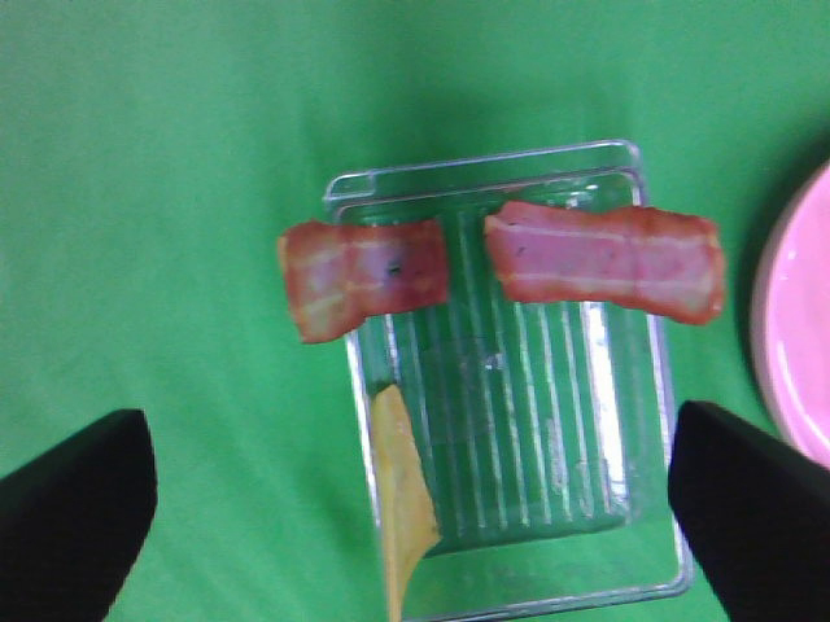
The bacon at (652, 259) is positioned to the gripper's right.
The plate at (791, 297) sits 27.5 centimeters from the gripper's fingertips.
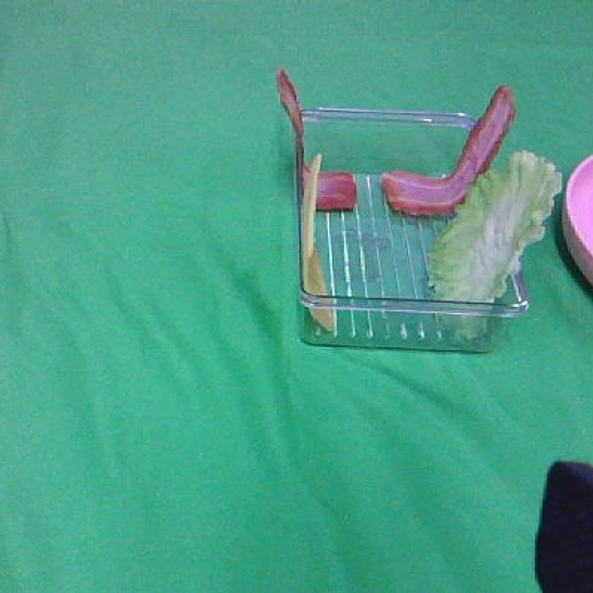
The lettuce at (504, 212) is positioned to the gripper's right.
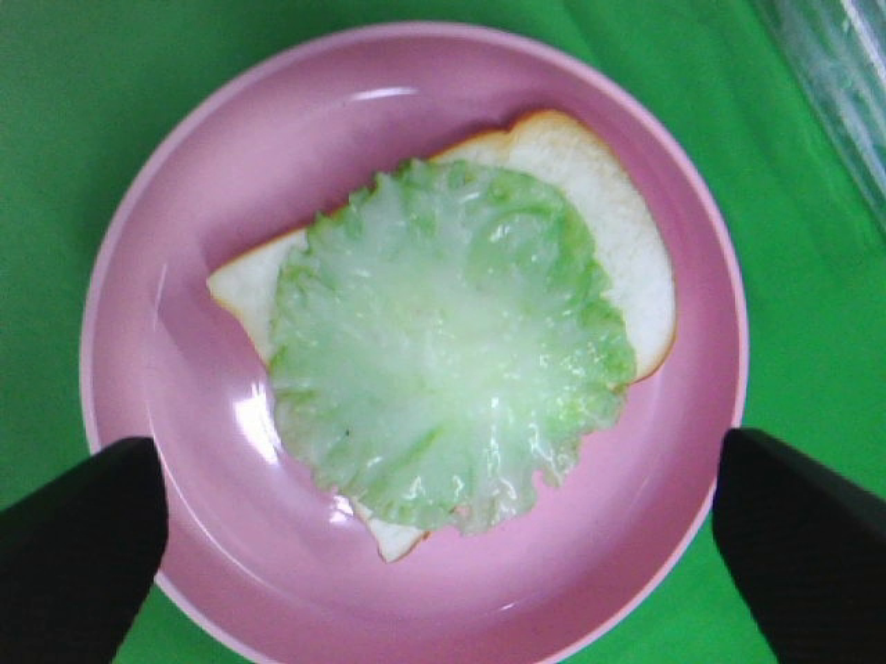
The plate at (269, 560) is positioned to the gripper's left.
